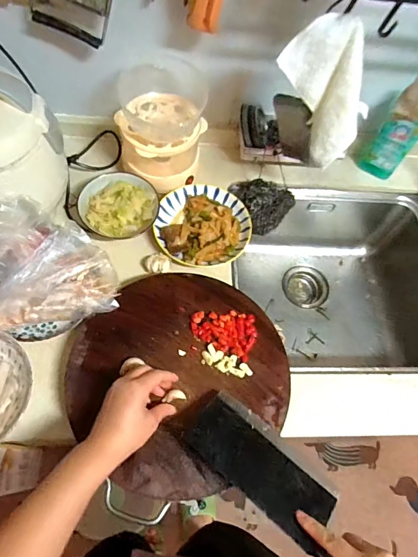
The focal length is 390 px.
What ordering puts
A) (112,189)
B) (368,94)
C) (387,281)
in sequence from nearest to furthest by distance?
(112,189) → (368,94) → (387,281)

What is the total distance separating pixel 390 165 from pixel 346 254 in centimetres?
24.4

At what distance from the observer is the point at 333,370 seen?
2.229ft

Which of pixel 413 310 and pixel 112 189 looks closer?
pixel 112 189

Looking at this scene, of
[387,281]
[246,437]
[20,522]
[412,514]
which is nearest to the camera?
[20,522]

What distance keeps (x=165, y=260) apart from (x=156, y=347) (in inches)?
6.42

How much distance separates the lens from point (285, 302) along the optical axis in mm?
898

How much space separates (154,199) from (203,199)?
0.095 metres

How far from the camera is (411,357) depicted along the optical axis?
31.74 inches

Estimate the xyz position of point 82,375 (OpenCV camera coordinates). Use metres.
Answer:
(-0.181, 0.139, 0.553)

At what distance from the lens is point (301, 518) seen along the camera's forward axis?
0.438 metres

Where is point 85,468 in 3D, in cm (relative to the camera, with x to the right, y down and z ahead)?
(-13.4, 20.8, 42.1)

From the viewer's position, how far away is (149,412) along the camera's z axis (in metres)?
0.487

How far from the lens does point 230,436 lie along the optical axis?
0.493 meters

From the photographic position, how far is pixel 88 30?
0.591 m

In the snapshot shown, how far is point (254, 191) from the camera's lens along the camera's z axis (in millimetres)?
740

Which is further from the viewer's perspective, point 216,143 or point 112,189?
point 216,143

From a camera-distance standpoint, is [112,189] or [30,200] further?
[112,189]

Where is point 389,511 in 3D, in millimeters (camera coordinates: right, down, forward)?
(586, 755, 1253)

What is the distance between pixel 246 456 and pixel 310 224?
641 millimetres

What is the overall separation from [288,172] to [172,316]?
0.440m

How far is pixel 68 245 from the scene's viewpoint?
59.8 centimetres

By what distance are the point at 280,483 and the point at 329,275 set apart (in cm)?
57.8
